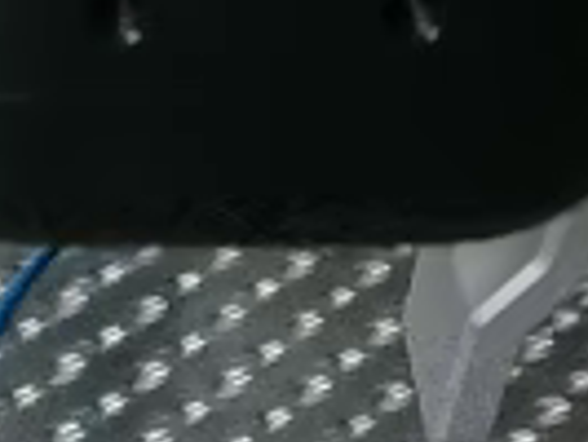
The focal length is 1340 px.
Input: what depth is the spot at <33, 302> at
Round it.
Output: That's 13 inches.
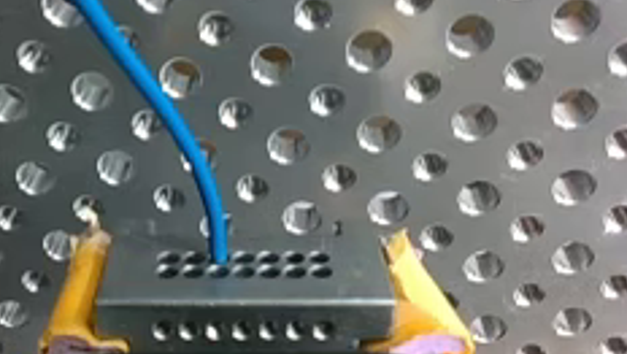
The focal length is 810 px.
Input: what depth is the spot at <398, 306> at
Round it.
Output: That's 5 inches.
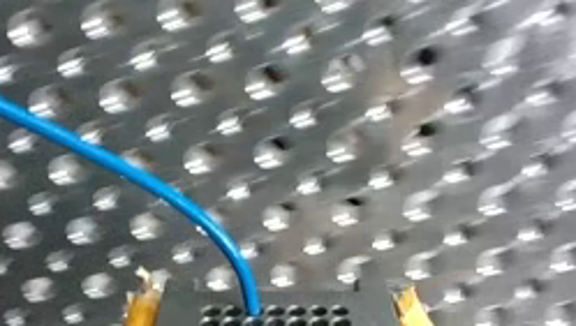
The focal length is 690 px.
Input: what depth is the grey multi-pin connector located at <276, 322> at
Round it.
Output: That's 5 inches.
